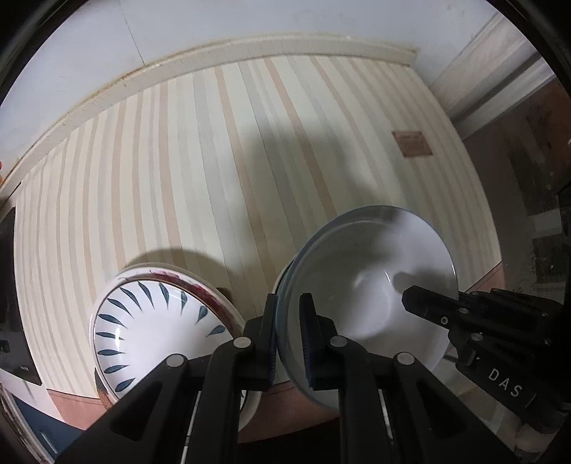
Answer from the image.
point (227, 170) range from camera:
25.0 centimetres
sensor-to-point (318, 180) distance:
26.1 centimetres
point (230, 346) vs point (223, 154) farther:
point (223, 154)
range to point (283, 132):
26.6 centimetres
